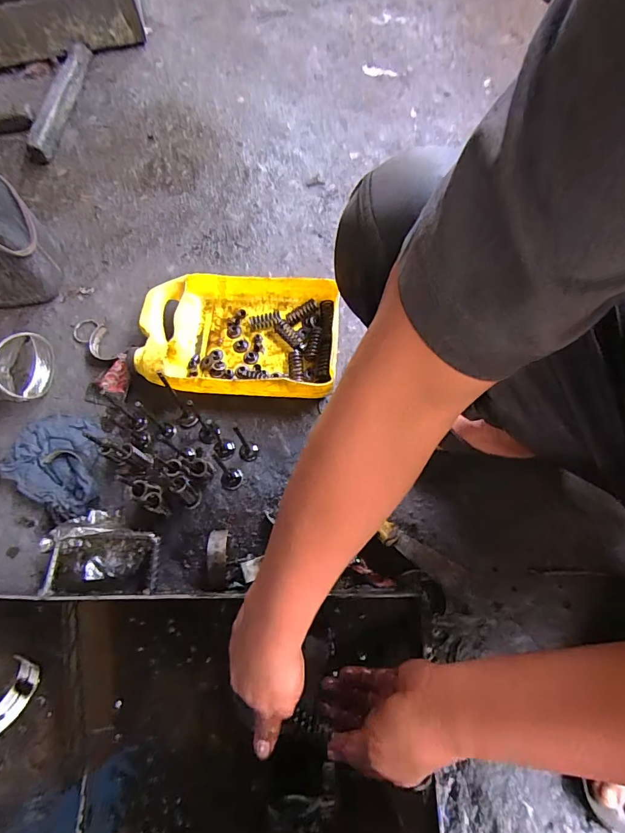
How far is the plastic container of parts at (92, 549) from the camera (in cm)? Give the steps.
Edges: (41, 551), (159, 551)
True size ≈ 14.7 cm
Apparent size = 159 - 41 = 118 px
Focal length ≈ 420 px
Depth = focal length * true size / apparent size = 420 * 14.7 / 118 = 52.3 cm
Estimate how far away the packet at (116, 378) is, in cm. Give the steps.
Edges: (122, 353), (122, 397)
True size ≈ 6.7 cm
Apparent size = 397 - 353 = 44 px
Depth = focal length * true size / apparent size = 420 * 6.7 / 44 = 64.0 cm
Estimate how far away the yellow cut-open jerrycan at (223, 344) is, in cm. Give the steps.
Edges: (139, 328), (338, 339)
True size ≈ 29.6 cm
Apparent size = sqrt((338 - 139)^2 + (339 - 328)^2) = 199 px
Depth = focal length * true size / apparent size = 420 * 29.6 / 199 = 62.5 cm
